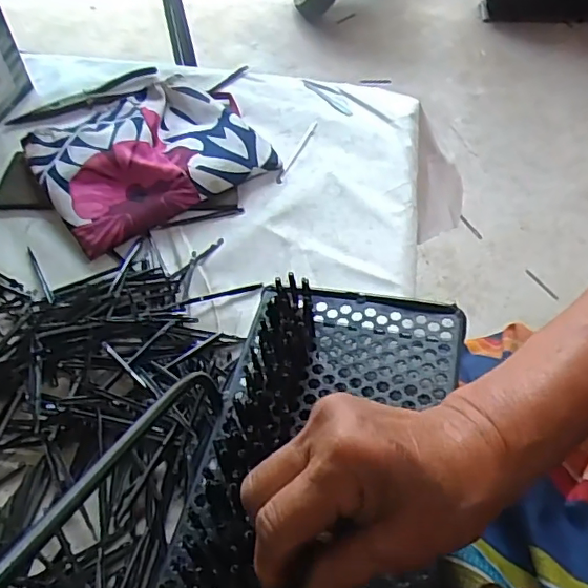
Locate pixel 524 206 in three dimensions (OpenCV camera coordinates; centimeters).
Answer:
(56.1, -21.3, 143.8)

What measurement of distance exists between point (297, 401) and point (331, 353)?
0.04m

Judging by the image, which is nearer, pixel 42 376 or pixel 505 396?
pixel 505 396

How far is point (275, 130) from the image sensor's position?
70.7 cm

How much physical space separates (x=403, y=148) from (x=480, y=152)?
1005 millimetres

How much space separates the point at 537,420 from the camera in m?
0.26

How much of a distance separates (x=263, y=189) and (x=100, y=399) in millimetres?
286

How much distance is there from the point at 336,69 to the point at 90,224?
161.0 centimetres

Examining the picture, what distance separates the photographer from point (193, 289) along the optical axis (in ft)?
1.79

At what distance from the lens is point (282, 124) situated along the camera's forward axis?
0.72m

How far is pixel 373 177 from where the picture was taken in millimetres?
637

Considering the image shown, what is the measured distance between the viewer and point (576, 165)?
1.52 meters

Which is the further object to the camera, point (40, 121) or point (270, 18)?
point (270, 18)

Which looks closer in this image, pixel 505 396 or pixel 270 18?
pixel 505 396

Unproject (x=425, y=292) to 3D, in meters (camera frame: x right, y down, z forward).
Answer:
(0.284, -0.003, 1.273)

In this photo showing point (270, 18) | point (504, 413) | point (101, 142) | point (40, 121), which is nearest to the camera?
point (504, 413)

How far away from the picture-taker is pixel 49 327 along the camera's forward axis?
50.0cm

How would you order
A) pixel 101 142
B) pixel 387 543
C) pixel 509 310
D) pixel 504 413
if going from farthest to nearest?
1. pixel 509 310
2. pixel 101 142
3. pixel 504 413
4. pixel 387 543

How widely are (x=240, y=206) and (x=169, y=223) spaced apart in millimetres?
76

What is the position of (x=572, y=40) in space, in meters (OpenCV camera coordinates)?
(0.905, -0.823, 1.919)

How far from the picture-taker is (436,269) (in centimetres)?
129.0

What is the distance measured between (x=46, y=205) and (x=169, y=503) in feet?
1.19

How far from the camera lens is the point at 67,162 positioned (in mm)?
628
